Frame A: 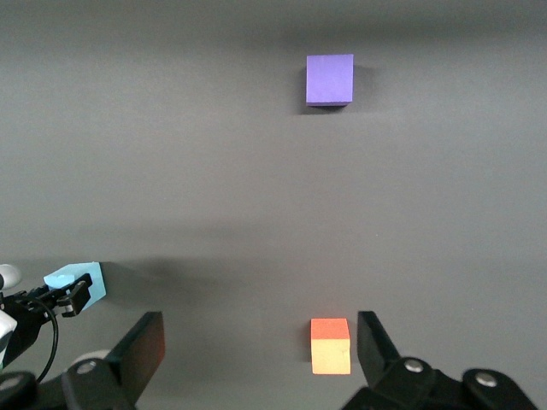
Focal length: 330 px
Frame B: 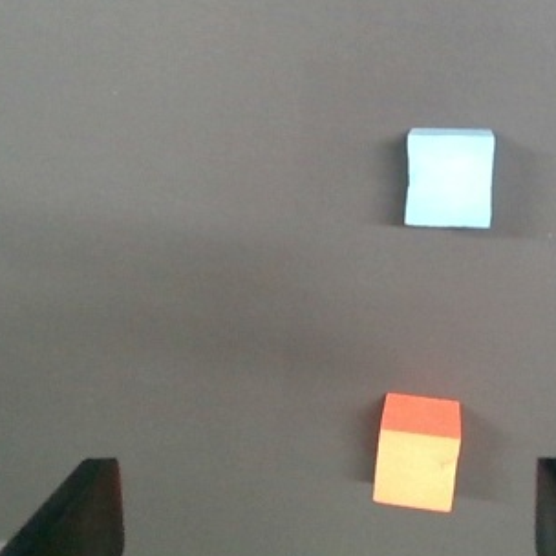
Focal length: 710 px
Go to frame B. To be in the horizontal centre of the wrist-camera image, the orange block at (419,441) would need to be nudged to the left.
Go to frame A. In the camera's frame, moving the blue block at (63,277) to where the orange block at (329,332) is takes 422 mm right, 95 mm down and 23 mm forward.
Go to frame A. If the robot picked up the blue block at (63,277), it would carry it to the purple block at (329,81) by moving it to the right in the frame.
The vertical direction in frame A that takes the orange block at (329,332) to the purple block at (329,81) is up.
